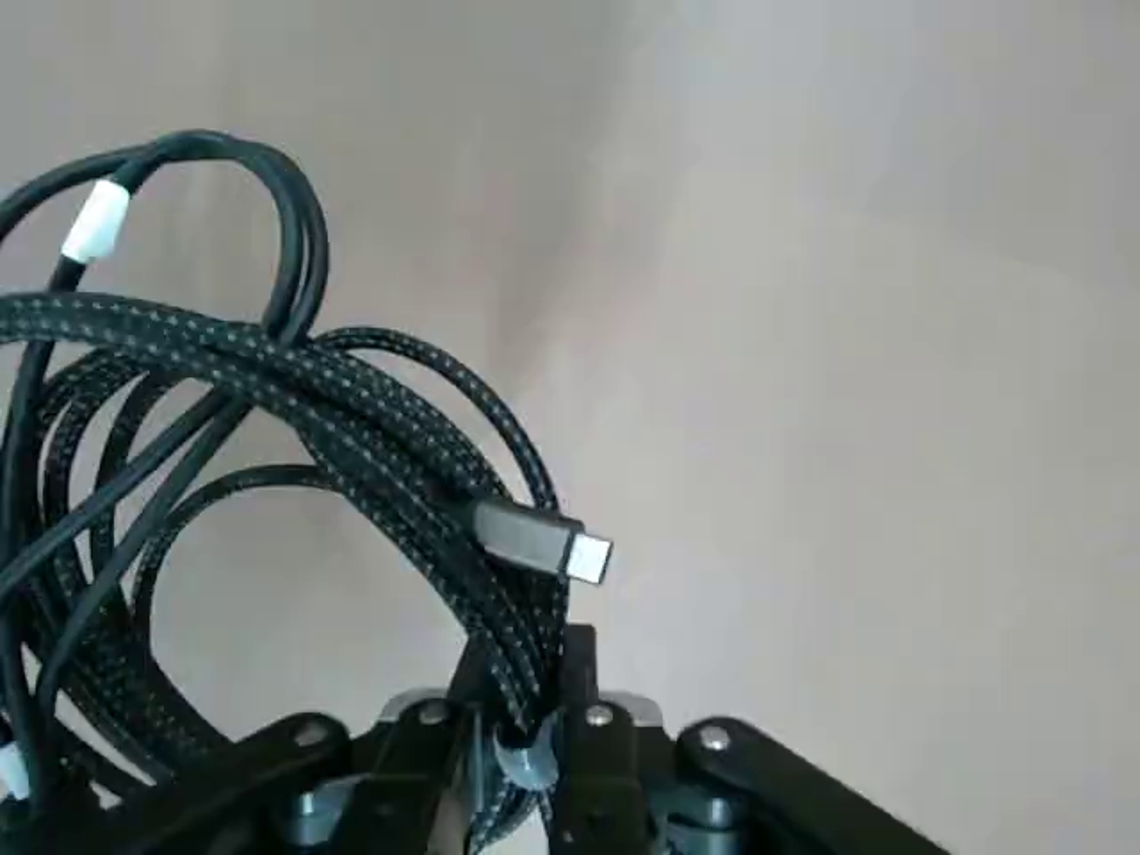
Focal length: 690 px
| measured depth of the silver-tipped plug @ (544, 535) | 120 millimetres |
